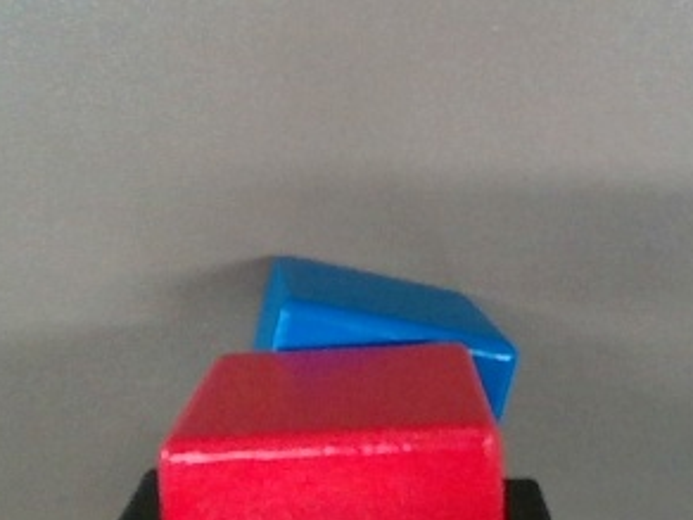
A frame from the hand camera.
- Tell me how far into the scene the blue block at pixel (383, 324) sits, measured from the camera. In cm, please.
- 19.0 cm.
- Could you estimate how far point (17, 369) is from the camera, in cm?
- 22.6 cm.
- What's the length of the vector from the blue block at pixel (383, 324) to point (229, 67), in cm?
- 7.3 cm.
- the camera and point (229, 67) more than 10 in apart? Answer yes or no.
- No.
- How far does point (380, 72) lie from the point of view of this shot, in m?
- 0.219 m.
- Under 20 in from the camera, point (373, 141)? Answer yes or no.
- Yes.
